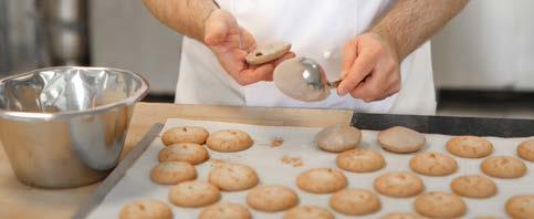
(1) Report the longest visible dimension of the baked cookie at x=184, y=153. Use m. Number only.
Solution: 0.06
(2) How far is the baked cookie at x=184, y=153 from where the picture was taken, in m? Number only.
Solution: 1.40
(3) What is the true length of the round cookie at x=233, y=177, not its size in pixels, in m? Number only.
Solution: 0.06
